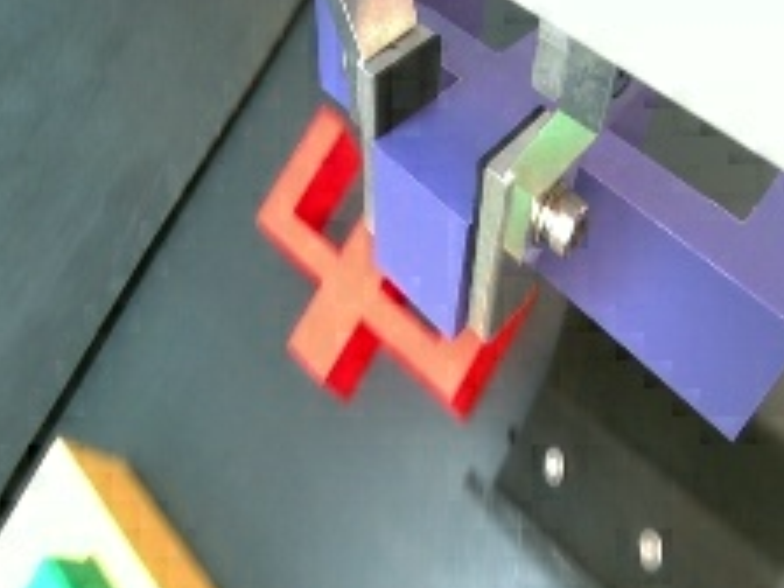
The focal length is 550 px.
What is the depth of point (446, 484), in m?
0.292
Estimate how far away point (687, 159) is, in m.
0.295
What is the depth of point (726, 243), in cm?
13.4
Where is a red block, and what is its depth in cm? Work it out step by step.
Position in the image: (351, 313)
Endpoints: (270, 192), (477, 391)
Span in pixels = sqrt((477 - 270)^2 + (391 - 192)^2) = 287 px
Real span ≈ 15.9 cm
Distance = focal length * real span / span in pixels = 550 * 15.9 / 287 = 30.5 cm
